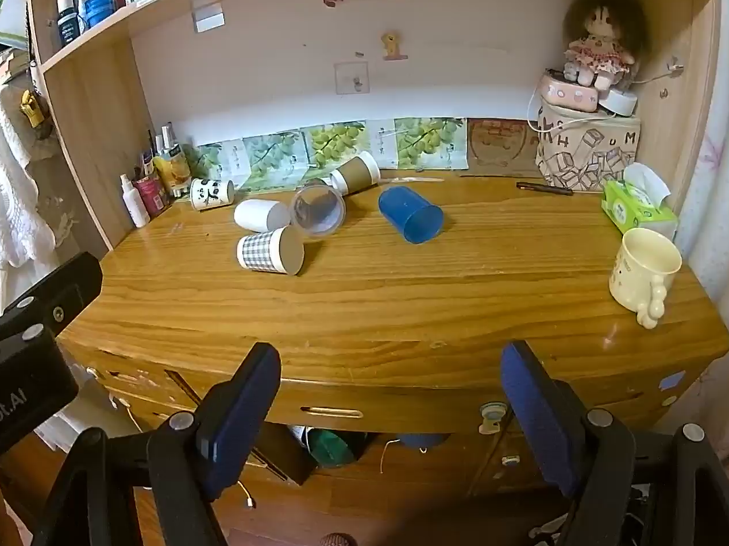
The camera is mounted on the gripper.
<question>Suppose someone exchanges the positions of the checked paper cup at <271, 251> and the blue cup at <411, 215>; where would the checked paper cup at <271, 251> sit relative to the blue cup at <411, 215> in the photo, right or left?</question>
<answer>Right.</answer>
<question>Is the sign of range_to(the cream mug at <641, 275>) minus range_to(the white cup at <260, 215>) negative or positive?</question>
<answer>Negative.</answer>
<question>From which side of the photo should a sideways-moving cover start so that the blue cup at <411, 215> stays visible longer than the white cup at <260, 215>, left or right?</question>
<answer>Left.</answer>
